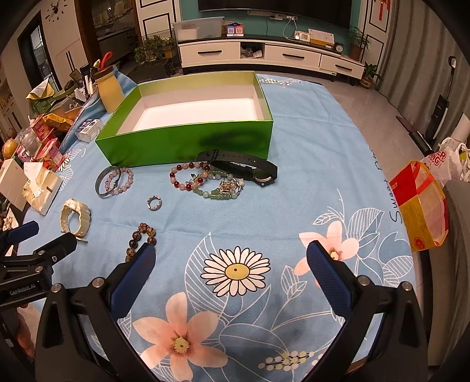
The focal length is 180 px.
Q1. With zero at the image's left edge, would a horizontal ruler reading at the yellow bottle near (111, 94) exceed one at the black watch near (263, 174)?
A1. No.

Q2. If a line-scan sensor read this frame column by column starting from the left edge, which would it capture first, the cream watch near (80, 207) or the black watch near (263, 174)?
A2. The cream watch.

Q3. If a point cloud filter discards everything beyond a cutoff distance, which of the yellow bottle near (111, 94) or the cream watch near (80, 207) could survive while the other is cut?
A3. The cream watch.

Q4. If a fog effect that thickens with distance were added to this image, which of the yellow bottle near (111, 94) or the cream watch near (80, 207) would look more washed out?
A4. The yellow bottle.

